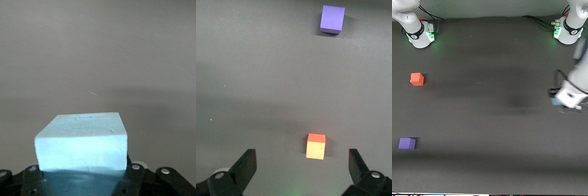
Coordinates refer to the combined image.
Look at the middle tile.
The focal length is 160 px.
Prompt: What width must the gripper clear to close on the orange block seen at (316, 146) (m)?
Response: 0.060 meters

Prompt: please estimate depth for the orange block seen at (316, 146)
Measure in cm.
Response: 53.0 centimeters

